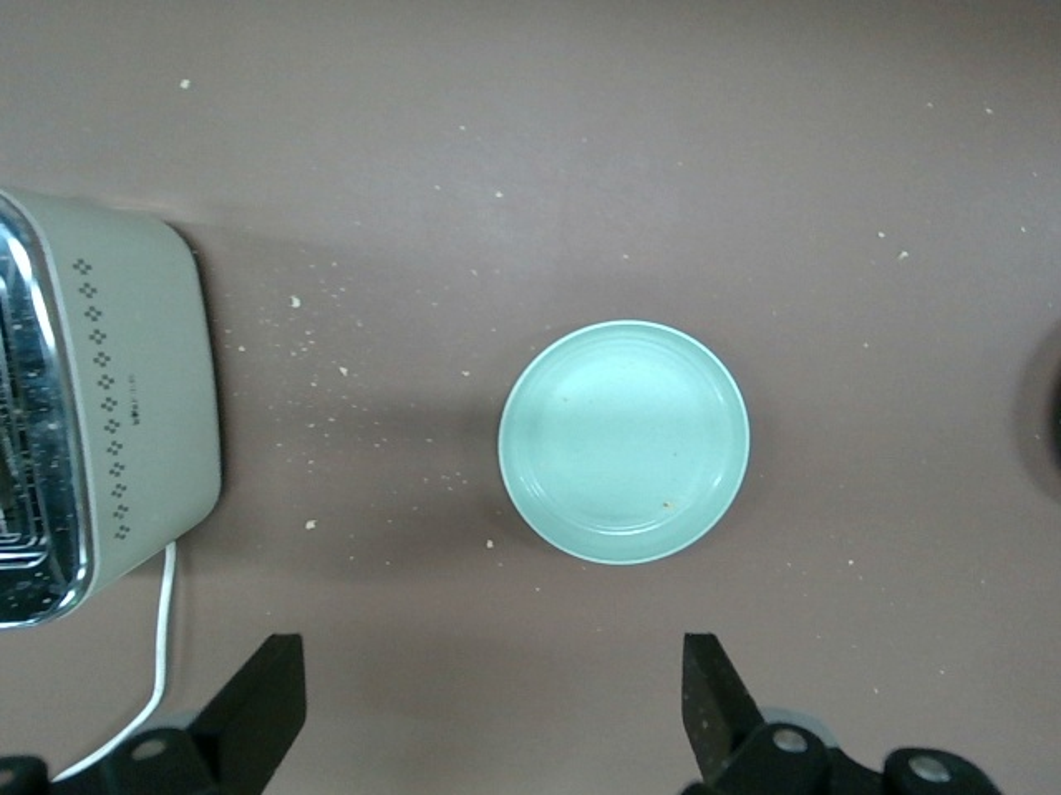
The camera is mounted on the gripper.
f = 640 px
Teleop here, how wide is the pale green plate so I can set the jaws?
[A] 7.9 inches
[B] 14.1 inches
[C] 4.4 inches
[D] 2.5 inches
A
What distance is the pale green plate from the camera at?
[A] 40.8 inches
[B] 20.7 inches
B
